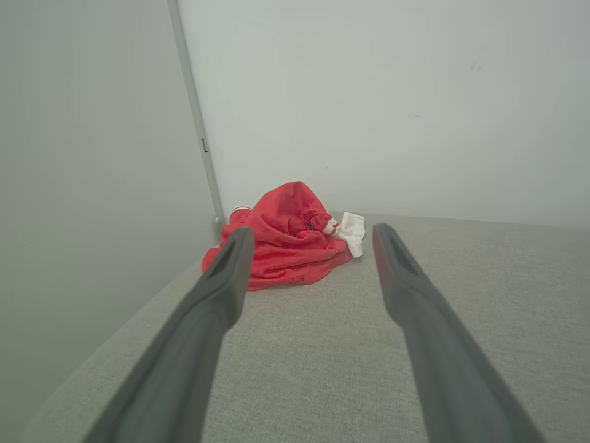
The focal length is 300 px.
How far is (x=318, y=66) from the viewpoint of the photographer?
0.65 meters

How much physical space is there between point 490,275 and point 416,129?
0.39 metres

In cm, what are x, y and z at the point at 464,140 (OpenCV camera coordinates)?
(35.5, -17.0, 59.3)

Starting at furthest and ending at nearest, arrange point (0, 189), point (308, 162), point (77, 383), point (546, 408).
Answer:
point (308, 162) → point (0, 189) → point (77, 383) → point (546, 408)

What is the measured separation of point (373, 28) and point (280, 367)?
2.038 ft

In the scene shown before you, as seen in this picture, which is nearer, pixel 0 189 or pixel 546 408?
pixel 546 408

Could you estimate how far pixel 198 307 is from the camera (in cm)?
7.6

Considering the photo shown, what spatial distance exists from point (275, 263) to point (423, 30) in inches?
20.80

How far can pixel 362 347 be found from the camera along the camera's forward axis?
0.28 m

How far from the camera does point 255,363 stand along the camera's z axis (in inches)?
11.18

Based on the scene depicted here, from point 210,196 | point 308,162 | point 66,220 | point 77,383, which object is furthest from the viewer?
point 210,196

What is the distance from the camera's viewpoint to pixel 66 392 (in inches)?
12.61

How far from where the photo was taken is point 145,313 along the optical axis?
404 millimetres

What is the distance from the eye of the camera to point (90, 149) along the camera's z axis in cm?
57.4

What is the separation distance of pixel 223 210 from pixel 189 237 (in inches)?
5.67

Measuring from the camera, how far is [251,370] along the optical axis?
279 mm

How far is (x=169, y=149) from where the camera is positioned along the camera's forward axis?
2.400ft

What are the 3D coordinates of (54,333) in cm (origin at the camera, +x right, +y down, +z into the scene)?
(-41.1, 19.2, 55.0)

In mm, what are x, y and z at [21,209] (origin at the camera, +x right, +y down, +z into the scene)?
(-419, -19, 491)

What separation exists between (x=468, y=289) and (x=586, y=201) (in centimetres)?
48.1

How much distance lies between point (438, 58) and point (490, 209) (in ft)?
1.11

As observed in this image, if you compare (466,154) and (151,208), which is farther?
(151,208)

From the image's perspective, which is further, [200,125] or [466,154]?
[200,125]
